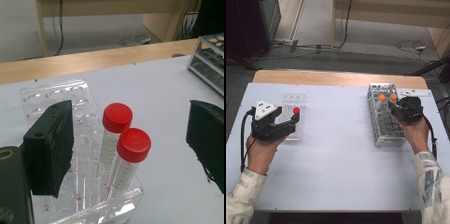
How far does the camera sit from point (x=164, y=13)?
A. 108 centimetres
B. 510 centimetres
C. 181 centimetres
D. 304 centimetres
C.

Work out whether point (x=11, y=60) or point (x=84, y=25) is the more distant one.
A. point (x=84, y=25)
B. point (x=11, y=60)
A.

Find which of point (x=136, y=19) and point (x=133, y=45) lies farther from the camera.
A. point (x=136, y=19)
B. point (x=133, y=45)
A.

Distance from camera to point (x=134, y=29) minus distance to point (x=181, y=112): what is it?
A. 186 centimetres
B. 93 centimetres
A.

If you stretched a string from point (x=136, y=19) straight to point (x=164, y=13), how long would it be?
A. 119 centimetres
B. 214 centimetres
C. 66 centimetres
C.

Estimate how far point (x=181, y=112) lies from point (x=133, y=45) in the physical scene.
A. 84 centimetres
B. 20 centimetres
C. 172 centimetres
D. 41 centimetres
C.

